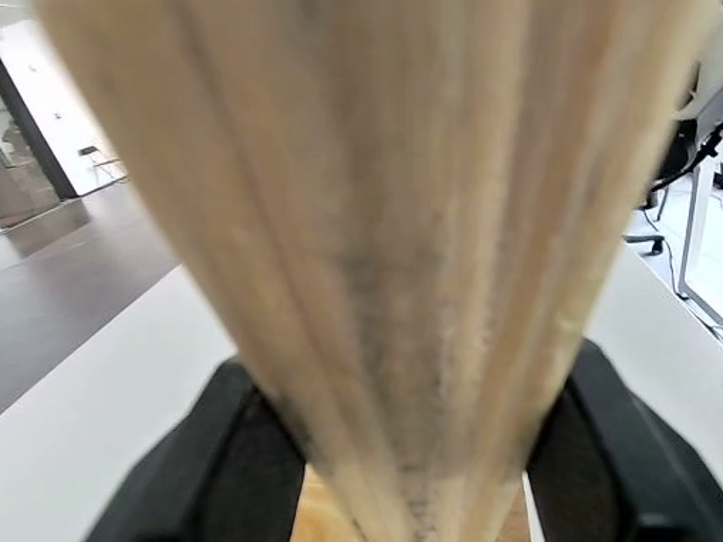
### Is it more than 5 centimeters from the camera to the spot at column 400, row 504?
Yes

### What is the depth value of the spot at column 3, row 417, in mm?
437 millimeters or so.

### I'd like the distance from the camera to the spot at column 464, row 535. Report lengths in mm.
Roughly 83 millimeters.

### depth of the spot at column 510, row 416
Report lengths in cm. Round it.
That's 6 centimeters.

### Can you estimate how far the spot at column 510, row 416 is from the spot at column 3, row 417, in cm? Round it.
I'd say 55 centimeters.

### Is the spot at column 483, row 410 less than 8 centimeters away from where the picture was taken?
Yes

